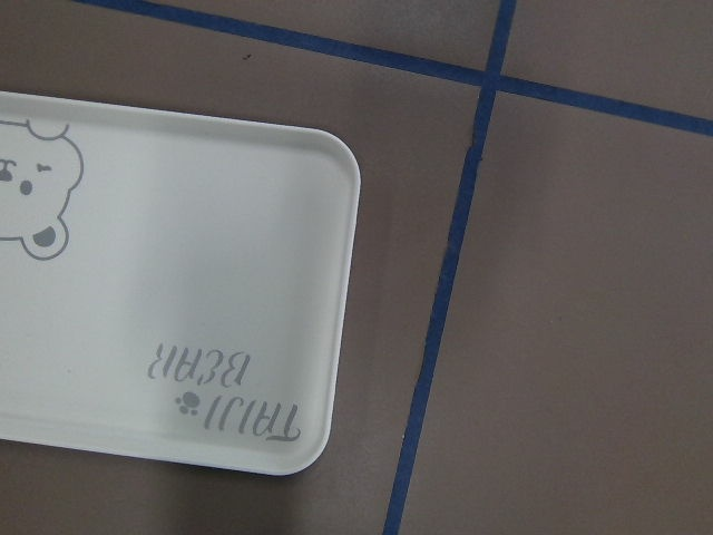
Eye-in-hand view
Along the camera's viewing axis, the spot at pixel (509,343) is 34.2 centimetres out.
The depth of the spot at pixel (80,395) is 34.2 centimetres.
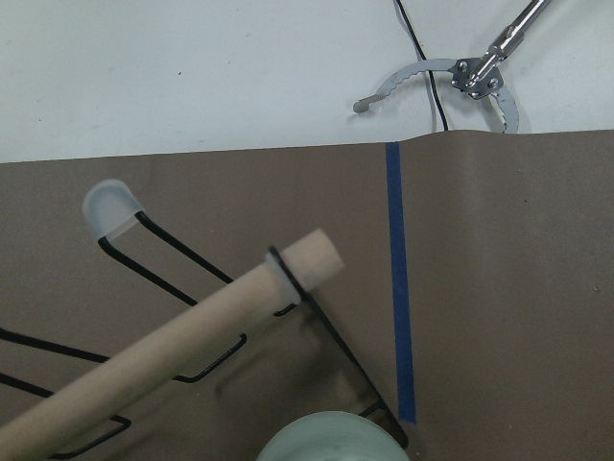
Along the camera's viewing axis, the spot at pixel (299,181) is 33.8 centimetres out.
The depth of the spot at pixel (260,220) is 33.0 centimetres.
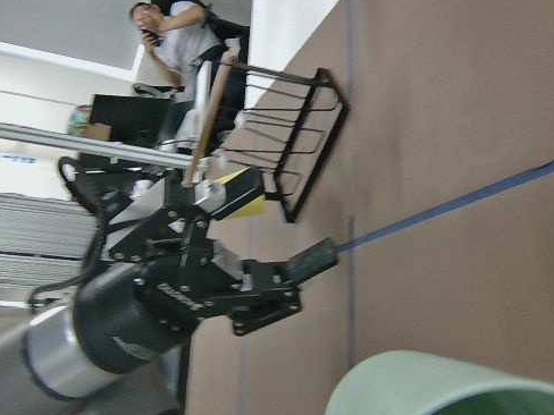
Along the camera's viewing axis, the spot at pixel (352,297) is 66.5 centimetres out.
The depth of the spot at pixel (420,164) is 56.5 centimetres.
